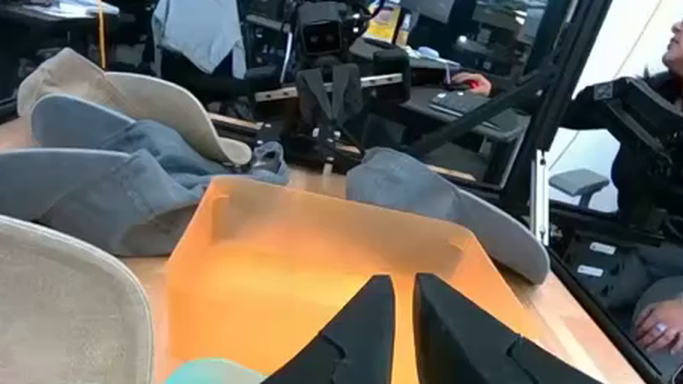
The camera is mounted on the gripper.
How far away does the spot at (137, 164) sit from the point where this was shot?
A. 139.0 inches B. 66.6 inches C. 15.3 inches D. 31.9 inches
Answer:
C.
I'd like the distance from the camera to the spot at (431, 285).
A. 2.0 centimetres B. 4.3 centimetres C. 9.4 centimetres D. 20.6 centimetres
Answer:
C.
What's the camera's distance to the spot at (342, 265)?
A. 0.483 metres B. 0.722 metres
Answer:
A.
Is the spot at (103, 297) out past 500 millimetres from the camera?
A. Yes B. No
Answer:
B.
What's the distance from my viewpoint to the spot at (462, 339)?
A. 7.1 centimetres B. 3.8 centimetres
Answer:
A.
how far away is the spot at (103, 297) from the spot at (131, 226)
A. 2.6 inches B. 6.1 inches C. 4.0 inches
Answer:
B.
